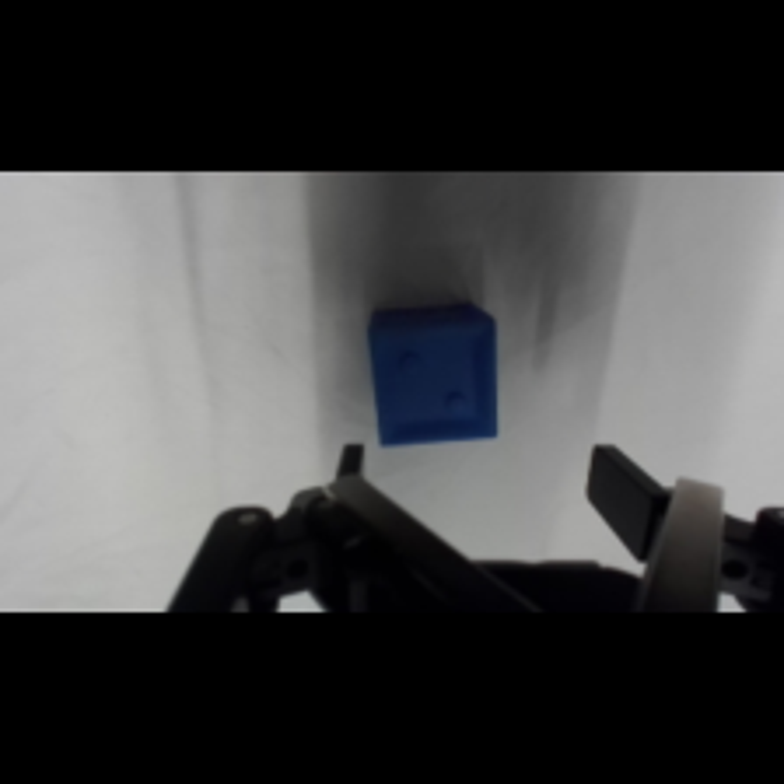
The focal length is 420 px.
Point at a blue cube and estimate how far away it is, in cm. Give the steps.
Pixel: (435, 369)
Endpoints: (376, 379), (495, 371)
Size in pixels = √((495 - 376)² + (379 - 371)²) = 119 px
Real size ≈ 5.2 cm
Depth = focal length × real size / size in pixels = 420 × 5.2 / 119 = 18.4 cm
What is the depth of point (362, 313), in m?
0.225
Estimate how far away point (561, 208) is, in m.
0.210
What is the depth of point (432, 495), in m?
0.258
